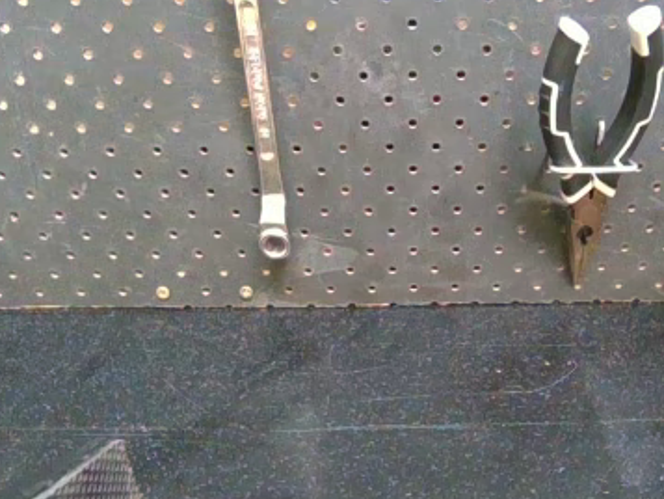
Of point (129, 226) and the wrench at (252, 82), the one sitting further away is point (129, 226).
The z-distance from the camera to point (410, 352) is 34.2 cm.
